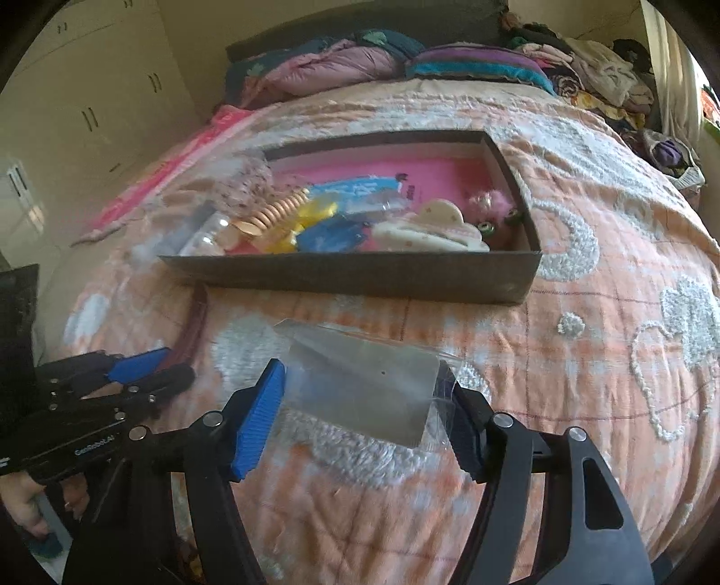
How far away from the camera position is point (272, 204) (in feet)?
0.799

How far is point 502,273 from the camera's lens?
0.445ft

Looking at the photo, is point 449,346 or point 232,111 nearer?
point 449,346

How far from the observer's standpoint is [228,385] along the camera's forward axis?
16.0 cm

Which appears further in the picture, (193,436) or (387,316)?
(387,316)

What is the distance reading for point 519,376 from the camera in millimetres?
126

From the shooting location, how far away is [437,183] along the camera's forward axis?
24.9 centimetres

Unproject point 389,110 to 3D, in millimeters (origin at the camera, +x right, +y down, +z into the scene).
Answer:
(68, -395, 490)

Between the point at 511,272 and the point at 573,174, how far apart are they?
232 millimetres

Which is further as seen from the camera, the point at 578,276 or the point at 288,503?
the point at 578,276

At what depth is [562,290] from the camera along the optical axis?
144 mm

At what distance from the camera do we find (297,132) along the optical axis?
1.610 ft

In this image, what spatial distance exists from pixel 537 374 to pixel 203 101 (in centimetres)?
313.3

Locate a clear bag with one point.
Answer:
[360, 386]

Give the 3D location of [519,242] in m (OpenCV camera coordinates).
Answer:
(0.102, -0.034, 0.151)

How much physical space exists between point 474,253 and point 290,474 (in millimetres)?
149

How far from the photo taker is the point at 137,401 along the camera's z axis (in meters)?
0.110

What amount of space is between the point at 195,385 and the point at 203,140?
935 millimetres
